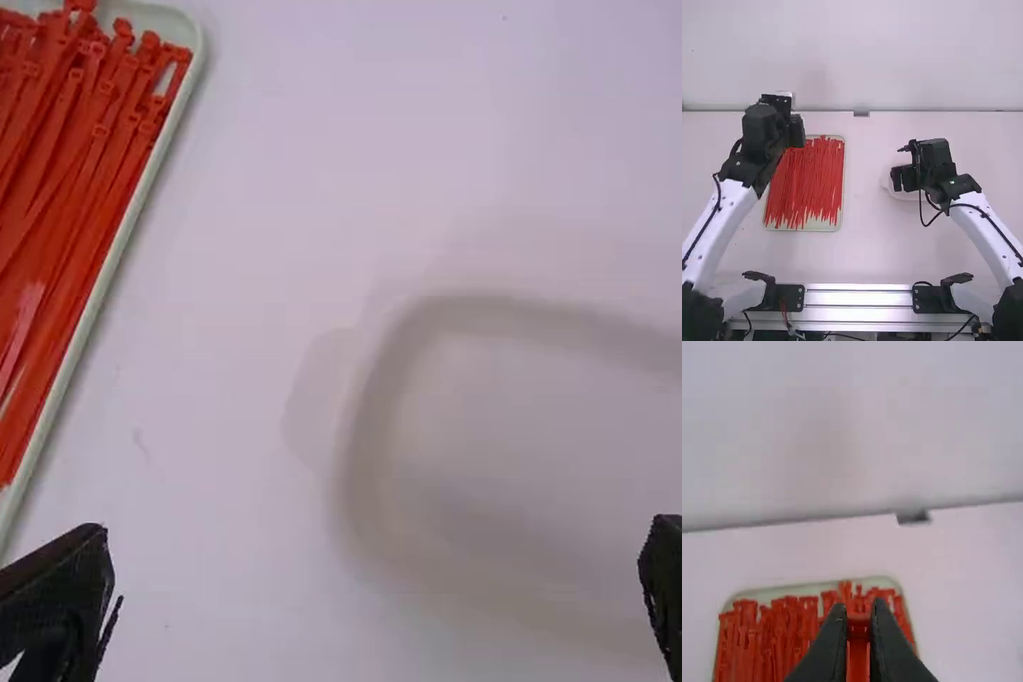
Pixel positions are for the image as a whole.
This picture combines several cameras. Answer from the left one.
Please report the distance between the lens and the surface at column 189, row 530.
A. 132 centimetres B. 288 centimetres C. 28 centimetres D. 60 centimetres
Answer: C.
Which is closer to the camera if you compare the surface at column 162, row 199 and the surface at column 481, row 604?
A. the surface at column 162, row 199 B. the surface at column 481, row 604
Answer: B.
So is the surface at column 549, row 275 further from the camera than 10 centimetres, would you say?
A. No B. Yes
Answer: B.
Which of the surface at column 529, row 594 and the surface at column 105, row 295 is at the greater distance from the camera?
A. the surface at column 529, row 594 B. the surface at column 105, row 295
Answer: B.
